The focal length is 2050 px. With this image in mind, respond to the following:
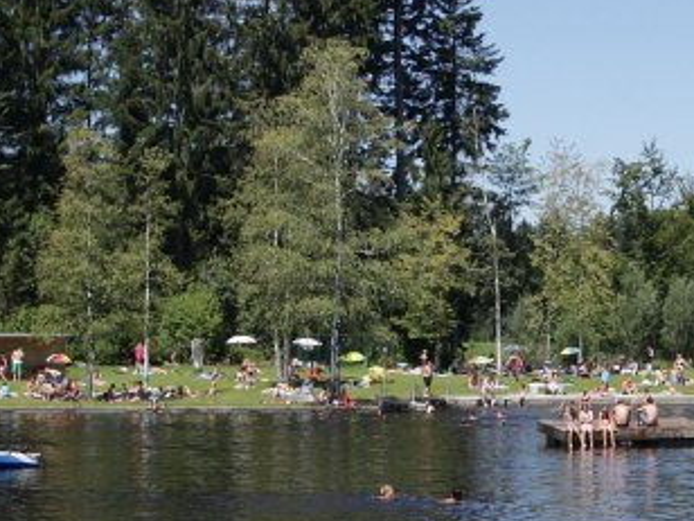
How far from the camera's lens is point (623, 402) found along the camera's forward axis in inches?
3036

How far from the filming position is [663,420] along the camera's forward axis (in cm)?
7708

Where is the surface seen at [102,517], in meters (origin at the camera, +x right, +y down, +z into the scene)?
(-5.97, 6.34, 51.10)

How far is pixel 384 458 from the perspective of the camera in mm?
68616

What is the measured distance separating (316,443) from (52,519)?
26389 millimetres

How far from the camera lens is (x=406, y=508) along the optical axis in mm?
52371

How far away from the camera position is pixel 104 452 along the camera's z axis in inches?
2844

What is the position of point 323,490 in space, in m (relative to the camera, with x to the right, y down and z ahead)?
(-0.64, 6.41, 57.27)

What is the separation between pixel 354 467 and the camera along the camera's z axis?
65.0 meters

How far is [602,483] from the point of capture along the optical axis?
60106mm

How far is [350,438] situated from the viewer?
7913 cm

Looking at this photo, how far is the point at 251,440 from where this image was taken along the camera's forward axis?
78.3 m

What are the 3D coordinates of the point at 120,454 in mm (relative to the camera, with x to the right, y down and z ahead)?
(-7717, 6674, 71311)

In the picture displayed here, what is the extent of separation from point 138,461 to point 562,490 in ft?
54.6

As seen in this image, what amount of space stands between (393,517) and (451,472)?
1285 cm
